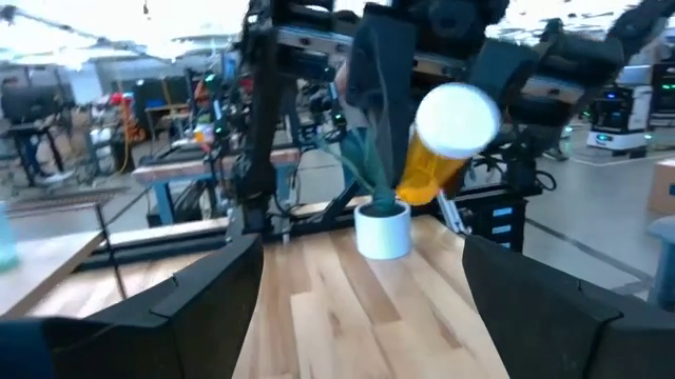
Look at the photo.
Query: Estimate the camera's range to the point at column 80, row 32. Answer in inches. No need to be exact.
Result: From the lens, the point at column 80, row 32 is about 165 inches away.
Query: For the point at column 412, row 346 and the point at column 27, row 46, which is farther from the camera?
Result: Comparing the point at column 27, row 46 and the point at column 412, row 346, the more distant object is the point at column 27, row 46.
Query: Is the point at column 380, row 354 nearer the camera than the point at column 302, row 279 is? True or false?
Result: True
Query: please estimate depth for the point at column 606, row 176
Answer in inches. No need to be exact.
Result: Along the camera's viewing axis, the point at column 606, row 176 is 140 inches out.
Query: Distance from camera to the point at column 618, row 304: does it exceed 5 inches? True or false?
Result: False
